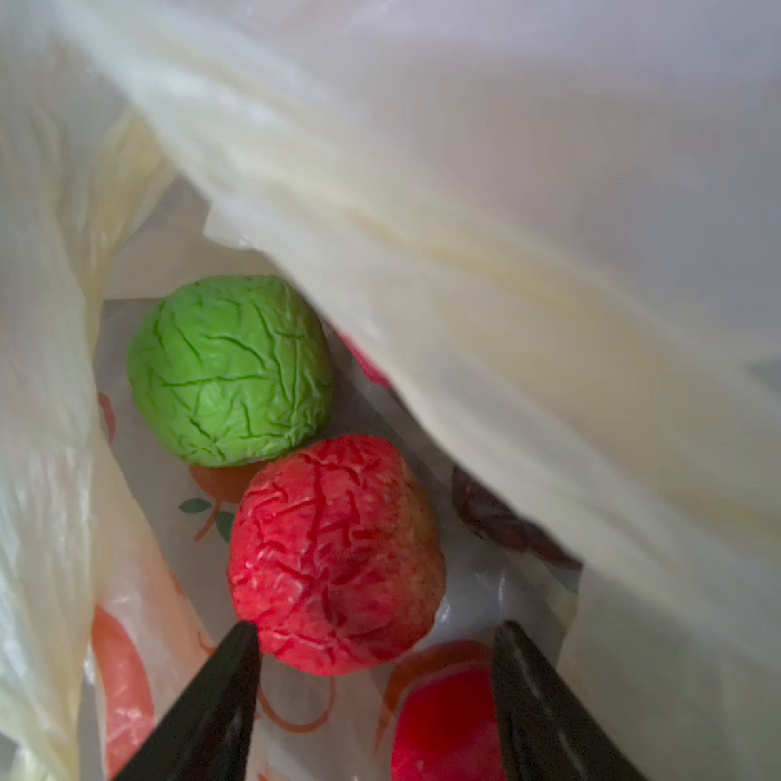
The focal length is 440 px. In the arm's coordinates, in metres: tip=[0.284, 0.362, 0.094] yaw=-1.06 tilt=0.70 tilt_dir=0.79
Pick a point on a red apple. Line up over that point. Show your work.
Red apple: pixel (335, 552)
Spot straight below the gripper: (405, 621)
Offset right in the picture ≈ -0.016 m
Offset up in the picture ≈ 0.016 m
Picture right, in the arm's axes = (cos(yaw), sin(yaw)) = (cos(-1.06), sin(-1.06)) = (0.489, -0.872)
Picture up, in the arm's axes = (-sin(yaw), cos(yaw)) = (0.872, 0.489)
Move = offset right * picture right + offset up * picture up = -0.016 * (0.489, -0.872) + 0.016 * (0.872, 0.489) = (0.006, 0.022) m
Target = tip + move = (0.284, 0.362) + (0.006, 0.022) = (0.290, 0.384) m
Length of the move = sqrt(0.006^2 + 0.022^2) = 0.023 m
Lined up before the move (within 0.02 m)? 0.023 >= 0.02, so no
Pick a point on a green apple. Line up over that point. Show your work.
Green apple: pixel (230, 379)
Spot straight below the gripper: (405, 621)
Offset right in the picture ≈ -0.047 m
Offset up in the picture ≈ 0.057 m
Picture right, in the arm's axes = (cos(yaw), sin(yaw)) = (cos(-1.06), sin(-1.06)) = (0.489, -0.872)
Picture up, in the arm's axes = (-sin(yaw), cos(yaw)) = (0.872, 0.489)
Move = offset right * picture right + offset up * picture up = -0.047 * (0.489, -0.872) + 0.057 * (0.872, 0.489) = (0.027, 0.069) m
Target = tip + move = (0.284, 0.362) + (0.027, 0.069) = (0.311, 0.431) m
Length of the move = sqrt(0.027^2 + 0.069^2) = 0.074 m
Lined up before the move (within 0.02 m)? 0.074 >= 0.02, so no
